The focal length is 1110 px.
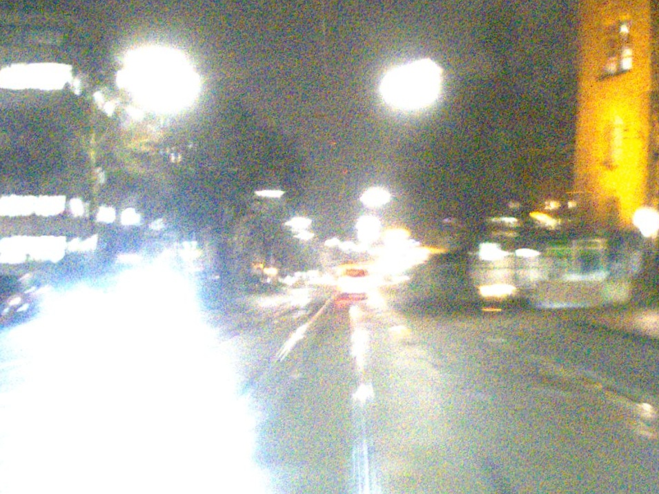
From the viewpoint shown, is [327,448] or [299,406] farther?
[299,406]

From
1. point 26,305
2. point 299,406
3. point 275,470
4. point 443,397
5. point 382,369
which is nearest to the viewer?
point 275,470

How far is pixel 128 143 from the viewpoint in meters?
40.2

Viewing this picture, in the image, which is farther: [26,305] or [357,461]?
[26,305]

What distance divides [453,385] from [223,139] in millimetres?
55564

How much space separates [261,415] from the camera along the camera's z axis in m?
12.2

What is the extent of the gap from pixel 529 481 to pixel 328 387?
7019 mm

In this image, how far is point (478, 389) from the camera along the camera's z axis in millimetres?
14770

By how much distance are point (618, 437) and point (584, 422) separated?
116 centimetres

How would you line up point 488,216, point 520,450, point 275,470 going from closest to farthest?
point 275,470 → point 520,450 → point 488,216

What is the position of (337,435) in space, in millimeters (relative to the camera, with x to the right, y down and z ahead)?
(84, 1749, 10802)

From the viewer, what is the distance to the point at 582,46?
5152 cm

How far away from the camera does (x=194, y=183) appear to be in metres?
70.2

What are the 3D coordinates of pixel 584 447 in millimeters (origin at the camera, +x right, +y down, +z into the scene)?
(2319, 1733, 9974)

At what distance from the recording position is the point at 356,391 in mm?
14437

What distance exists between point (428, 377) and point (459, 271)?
4998 centimetres

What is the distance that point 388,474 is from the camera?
8610mm

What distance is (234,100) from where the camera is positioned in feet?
224

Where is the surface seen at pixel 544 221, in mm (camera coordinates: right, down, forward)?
(9022, -1022, 46298)

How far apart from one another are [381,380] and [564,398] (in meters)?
3.03

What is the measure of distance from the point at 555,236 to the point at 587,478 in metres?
39.0

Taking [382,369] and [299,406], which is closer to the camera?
[299,406]

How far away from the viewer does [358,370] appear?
1707cm
